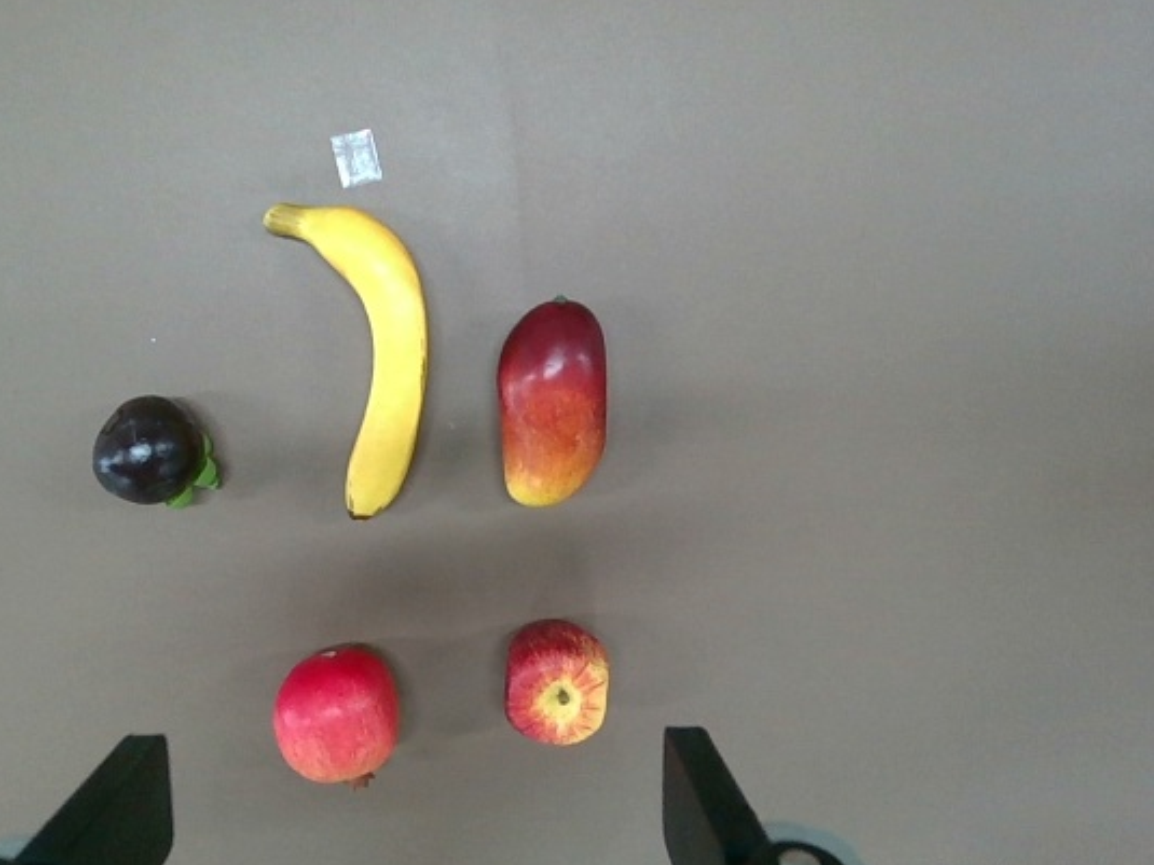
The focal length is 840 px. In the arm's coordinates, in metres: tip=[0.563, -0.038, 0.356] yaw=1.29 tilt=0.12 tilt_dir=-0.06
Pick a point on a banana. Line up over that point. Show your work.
Banana: pixel (354, 242)
Going straight down, the gripper lands at: (443, 417)
Gap right in the image ~ -0.047 m
Gap up in the image ~ 0.106 m
Image right, in the arm's axes = (cos(yaw), sin(yaw)) = (cos(1.29), sin(1.29)) = (0.277, 0.961)
Image up, in the arm's axes = (-sin(yaw), cos(yaw)) = (-0.961, 0.277)
Move = gap right * image right + gap up * image up = -0.047 * (0.277, 0.961) + 0.106 * (-0.961, 0.277) = (-0.115, -0.016) m
Target = tip + move = (0.563, -0.038) + (-0.115, -0.016) = (0.448, -0.054) m
Distance to move = sqrt((-0.115)**2 + (-0.016)**2) = 0.116 m
Already lined up (within 0.02 m)? 0.116 >= 0.02, so no
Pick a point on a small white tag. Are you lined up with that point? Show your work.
Small white tag: pixel (354, 149)
Going straight down, the gripper lands at: (443, 417)
Gap right in the image ~ -0.048 m
Gap up in the image ~ 0.159 m
Image right, in the arm's axes = (cos(yaw), sin(yaw)) = (cos(1.29), sin(1.29)) = (0.277, 0.961)
Image up, in the arm's axes = (-sin(yaw), cos(yaw)) = (-0.961, 0.277)
Move = gap right * image right + gap up * image up = -0.048 * (0.277, 0.961) + 0.159 * (-0.961, 0.277) = (-0.166, -0.002) m
Target = tip + move = (0.563, -0.038) + (-0.166, -0.002) = (0.397, -0.040) m
Distance to move = sqrt((-0.166)**2 + (-0.002)**2) = 0.166 m
Lined up (within 0.02 m)? 0.166 >= 0.02, so no
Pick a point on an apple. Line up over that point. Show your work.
Apple: pixel (557, 661)
Going straight down, the gripper lands at: (443, 417)
Gap right in the image ~ 0.065 m
Gap up in the image ~ -0.137 m
Image right, in the arm's axes = (cos(yaw), sin(yaw)) = (cos(1.29), sin(1.29)) = (0.277, 0.961)
Image up, in the arm's axes = (-sin(yaw), cos(yaw)) = (-0.961, 0.277)
Move = gap right * image right + gap up * image up = 0.065 * (0.277, 0.961) + (-0.137) * (-0.961, 0.277) = (0.150, 0.025) m
Target = tip + move = (0.563, -0.038) + (0.150, 0.025) = (0.713, -0.013) m
Distance to move = sqrt(0.150**2 + 0.025**2) = 0.152 m
Already lined up (within 0.02 m)? 0.152 >= 0.02, so no
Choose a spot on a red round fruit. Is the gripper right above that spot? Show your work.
Red round fruit: pixel (335, 717)
Going straight down, the gripper lands at: (443, 417)
Gap right in the image ~ -0.066 m
Gap up in the image ~ -0.165 m
Image right, in the arm's axes = (cos(yaw), sin(yaw)) = (cos(1.29), sin(1.29)) = (0.277, 0.961)
Image up, in the arm's axes = (-sin(yaw), cos(yaw)) = (-0.961, 0.277)
Move = gap right * image right + gap up * image up = -0.066 * (0.277, 0.961) + (-0.165) * (-0.961, 0.277) = (0.140, -0.109) m
Target = tip + move = (0.563, -0.038) + (0.140, -0.109) = (0.703, -0.147) m
Distance to move = sqrt(0.140**2 + (-0.109)**2) = 0.177 m
Lined up (within 0.02 m)? 0.177 >= 0.02, so no
